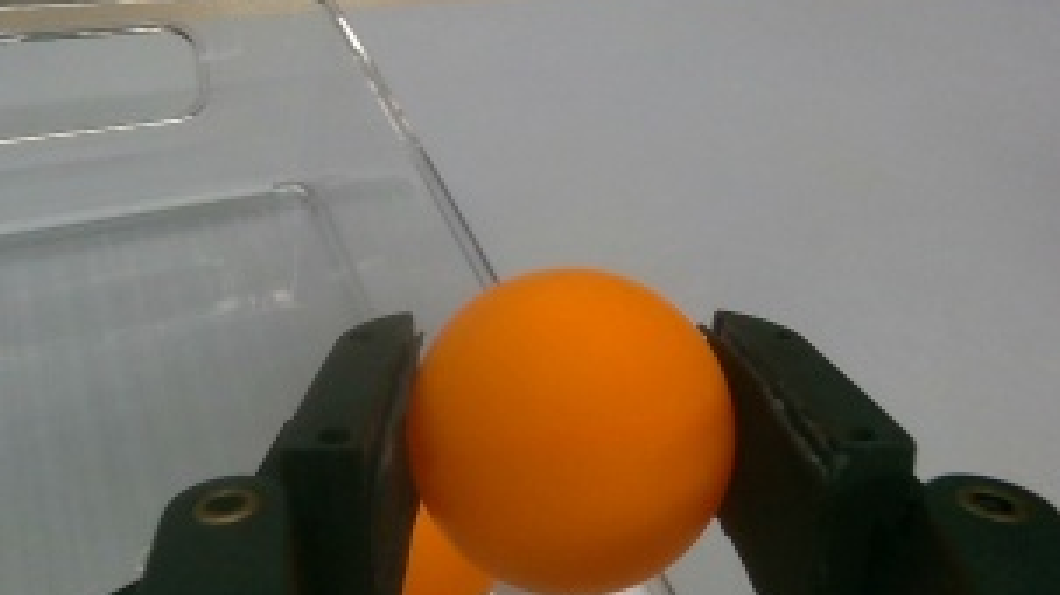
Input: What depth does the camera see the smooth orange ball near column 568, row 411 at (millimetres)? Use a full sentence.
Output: Relative to the camera, the smooth orange ball near column 568, row 411 sits at a depth of 69 mm.
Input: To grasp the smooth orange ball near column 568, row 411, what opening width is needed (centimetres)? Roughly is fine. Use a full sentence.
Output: From the image, the width of the smooth orange ball near column 568, row 411 is estimated at 3 cm.
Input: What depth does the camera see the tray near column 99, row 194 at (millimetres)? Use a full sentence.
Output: Looking through the camera, the tray near column 99, row 194 is about 257 mm away.
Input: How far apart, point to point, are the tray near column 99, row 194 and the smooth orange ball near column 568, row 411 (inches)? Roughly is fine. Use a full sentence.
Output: A string stretched from the tray near column 99, row 194 to the smooth orange ball near column 568, row 411 would measure 9 in.
